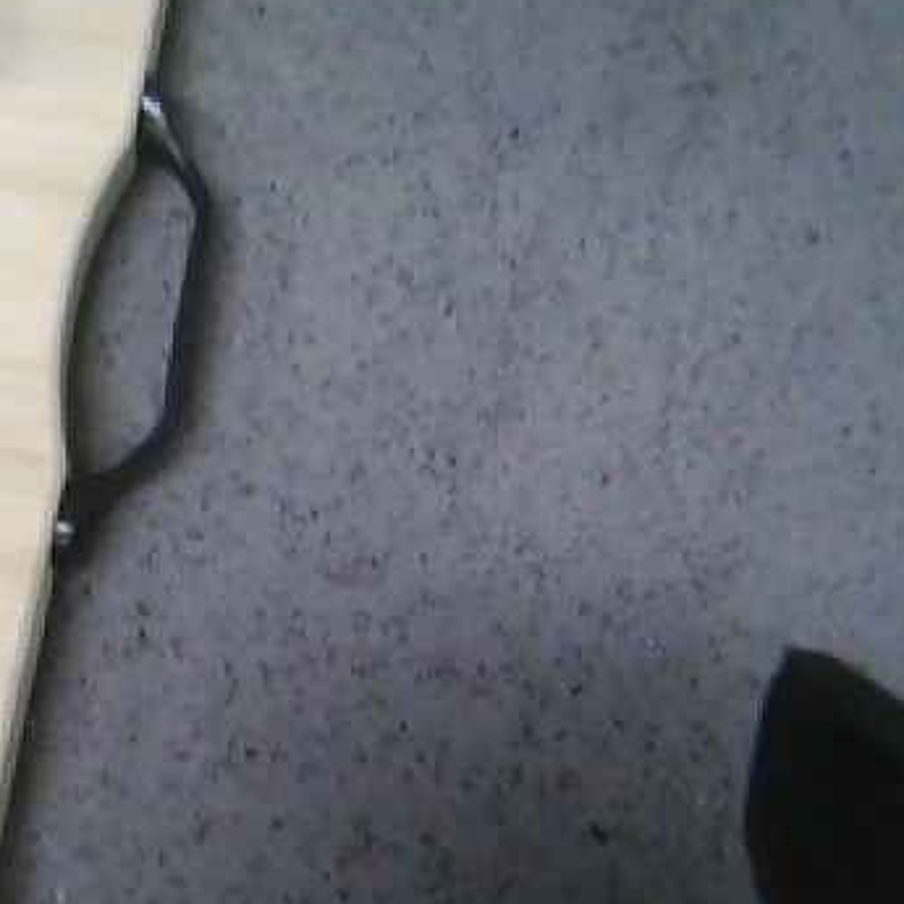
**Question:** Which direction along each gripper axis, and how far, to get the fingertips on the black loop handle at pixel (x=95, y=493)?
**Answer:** Left 4.9 cm; down 3.9 cm; forward 14.1 cm.

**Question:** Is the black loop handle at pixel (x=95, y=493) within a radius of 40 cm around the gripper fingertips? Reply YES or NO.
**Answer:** YES.

